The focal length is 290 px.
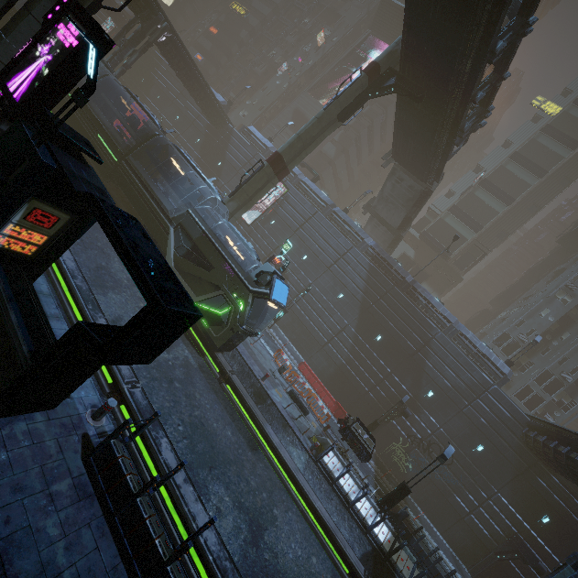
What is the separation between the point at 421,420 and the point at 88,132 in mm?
35432

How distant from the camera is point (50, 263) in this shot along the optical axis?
291 inches

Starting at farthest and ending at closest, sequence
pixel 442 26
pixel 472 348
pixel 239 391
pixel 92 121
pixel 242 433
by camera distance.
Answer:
pixel 472 348
pixel 92 121
pixel 442 26
pixel 239 391
pixel 242 433

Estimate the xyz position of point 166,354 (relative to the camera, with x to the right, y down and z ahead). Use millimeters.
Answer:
(-5431, 2879, 12919)

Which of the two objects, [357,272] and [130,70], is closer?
[357,272]

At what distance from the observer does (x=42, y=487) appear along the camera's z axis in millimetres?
4971

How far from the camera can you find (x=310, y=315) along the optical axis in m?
31.3

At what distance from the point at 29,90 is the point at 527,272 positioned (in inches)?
2792

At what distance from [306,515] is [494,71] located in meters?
27.5

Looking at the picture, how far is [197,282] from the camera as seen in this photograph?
15.7 metres

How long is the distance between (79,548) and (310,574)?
916 cm

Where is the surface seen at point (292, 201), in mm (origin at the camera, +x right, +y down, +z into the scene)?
(416, -10441, 34867)

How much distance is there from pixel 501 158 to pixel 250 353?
5421 centimetres

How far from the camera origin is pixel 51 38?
8.05 metres

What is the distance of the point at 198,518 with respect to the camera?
7.45 m

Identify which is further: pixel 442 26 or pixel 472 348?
pixel 472 348

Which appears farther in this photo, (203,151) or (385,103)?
(385,103)

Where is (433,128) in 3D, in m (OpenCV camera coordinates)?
(10.74, -11.90, 21.86)

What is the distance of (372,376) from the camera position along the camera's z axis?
1118 inches

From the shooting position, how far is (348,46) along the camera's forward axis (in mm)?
56306

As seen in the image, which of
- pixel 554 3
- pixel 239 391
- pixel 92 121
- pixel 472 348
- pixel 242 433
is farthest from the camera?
pixel 554 3

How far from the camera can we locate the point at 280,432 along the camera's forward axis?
49.9 feet

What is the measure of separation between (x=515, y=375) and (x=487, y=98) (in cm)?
3390
